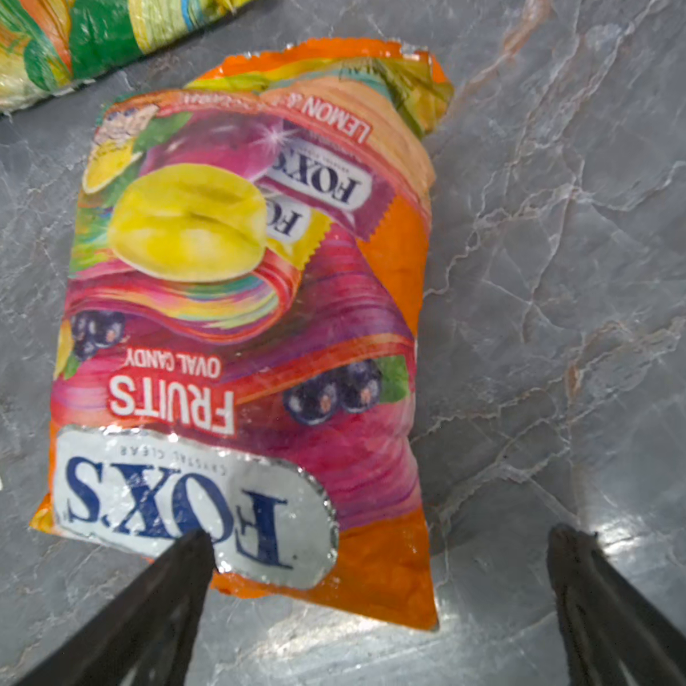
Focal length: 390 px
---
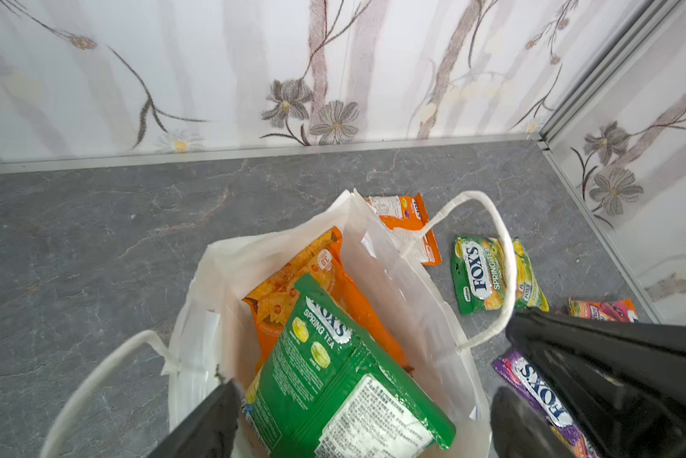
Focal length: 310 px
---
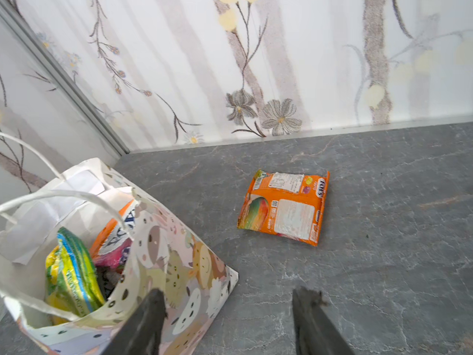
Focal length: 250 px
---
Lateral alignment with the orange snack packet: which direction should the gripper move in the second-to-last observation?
left
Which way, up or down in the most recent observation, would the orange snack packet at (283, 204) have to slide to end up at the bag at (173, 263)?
down
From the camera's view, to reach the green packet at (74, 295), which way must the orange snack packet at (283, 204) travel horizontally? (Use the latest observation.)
left
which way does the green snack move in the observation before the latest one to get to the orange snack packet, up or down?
up
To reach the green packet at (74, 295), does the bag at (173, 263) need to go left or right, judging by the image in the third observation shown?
left
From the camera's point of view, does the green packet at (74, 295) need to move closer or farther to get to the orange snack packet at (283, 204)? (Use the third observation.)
farther
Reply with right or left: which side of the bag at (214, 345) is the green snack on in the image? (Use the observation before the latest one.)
right
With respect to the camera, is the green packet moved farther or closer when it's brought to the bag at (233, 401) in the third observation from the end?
closer
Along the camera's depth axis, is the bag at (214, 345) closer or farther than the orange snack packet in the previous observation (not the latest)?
closer
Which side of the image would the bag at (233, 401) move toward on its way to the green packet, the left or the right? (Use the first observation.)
left
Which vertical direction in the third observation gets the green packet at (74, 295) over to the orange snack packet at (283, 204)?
up
